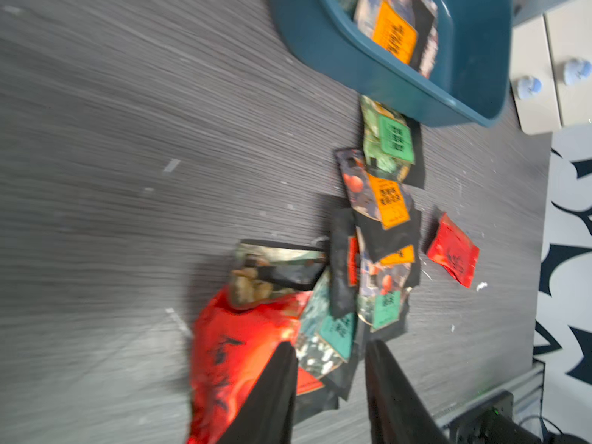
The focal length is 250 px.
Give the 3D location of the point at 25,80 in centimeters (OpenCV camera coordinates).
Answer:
(-11.6, -5.8, 12.3)

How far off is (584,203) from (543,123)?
0.29m

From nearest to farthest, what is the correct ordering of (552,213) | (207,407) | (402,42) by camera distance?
(207,407)
(402,42)
(552,213)

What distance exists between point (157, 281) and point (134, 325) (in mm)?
23

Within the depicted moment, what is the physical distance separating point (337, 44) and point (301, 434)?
10.26 inches

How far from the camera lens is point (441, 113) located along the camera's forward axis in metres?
0.21

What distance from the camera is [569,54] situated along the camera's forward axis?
0.31 meters

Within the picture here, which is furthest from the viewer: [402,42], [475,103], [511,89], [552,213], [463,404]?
[552,213]

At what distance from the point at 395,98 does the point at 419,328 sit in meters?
0.23

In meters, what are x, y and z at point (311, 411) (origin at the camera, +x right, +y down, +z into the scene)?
(0.013, 0.132, 0.193)

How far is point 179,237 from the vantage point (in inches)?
6.13

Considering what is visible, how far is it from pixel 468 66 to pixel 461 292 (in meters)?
0.26

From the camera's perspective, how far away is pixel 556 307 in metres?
0.53

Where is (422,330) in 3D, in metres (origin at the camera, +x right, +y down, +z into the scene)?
(0.149, 0.118, 0.284)

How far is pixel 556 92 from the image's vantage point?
0.34 meters

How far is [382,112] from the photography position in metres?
0.23

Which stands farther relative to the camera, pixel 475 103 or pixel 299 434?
pixel 475 103

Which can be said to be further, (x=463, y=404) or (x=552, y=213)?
(x=552, y=213)

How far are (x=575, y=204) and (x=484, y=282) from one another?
1.325ft

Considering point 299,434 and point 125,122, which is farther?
point 299,434

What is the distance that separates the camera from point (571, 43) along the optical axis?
299mm

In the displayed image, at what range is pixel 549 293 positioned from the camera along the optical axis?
53.8cm

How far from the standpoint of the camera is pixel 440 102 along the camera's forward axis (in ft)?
0.62
